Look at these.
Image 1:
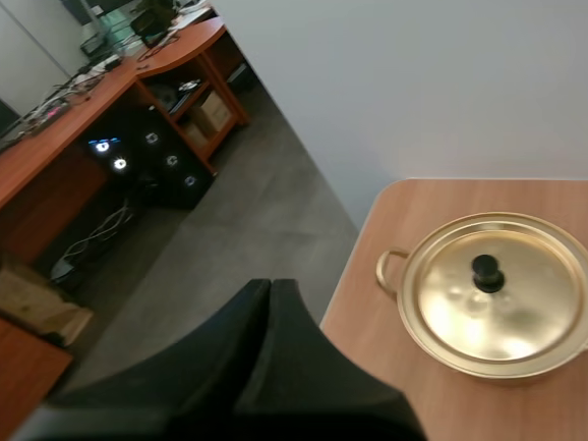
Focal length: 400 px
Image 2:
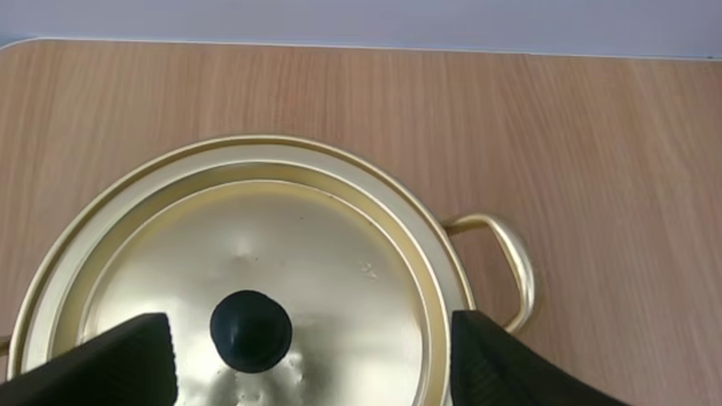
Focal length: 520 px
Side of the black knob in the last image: left.
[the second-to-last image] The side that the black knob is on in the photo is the right.
